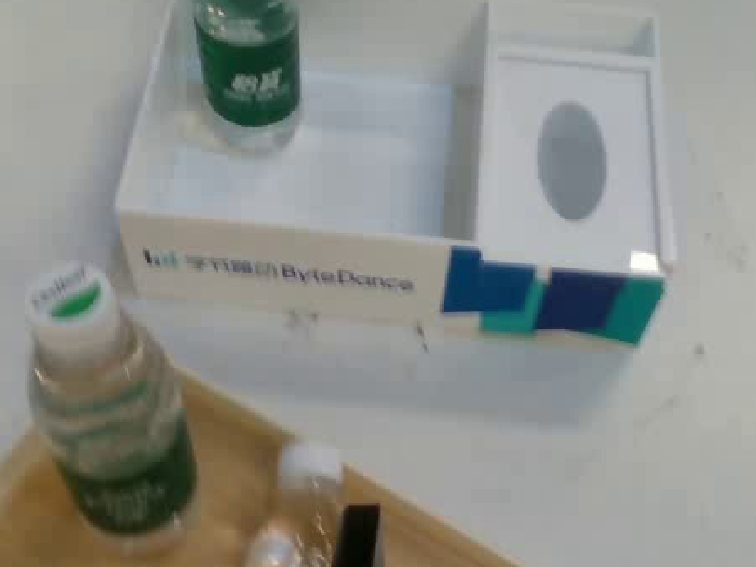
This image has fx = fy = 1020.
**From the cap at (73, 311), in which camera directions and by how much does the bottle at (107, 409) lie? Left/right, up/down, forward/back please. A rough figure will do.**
Right by 2 mm, down by 38 mm, forward by 34 mm.

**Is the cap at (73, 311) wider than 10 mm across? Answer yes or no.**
Yes.

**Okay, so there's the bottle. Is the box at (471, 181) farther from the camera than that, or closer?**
Farther.

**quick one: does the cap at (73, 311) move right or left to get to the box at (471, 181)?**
Right.

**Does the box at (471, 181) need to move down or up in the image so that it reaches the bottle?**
Down.

